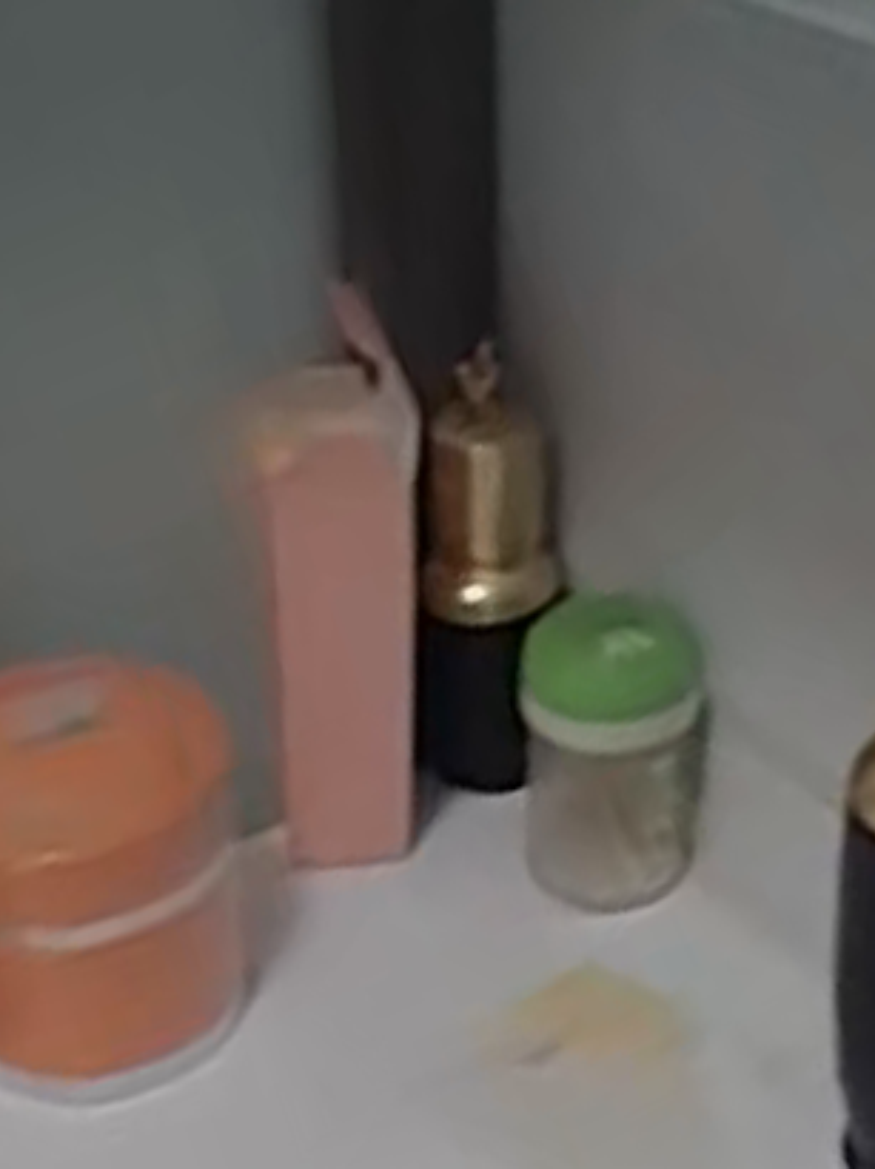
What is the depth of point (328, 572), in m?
0.619
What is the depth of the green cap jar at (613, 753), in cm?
63.1
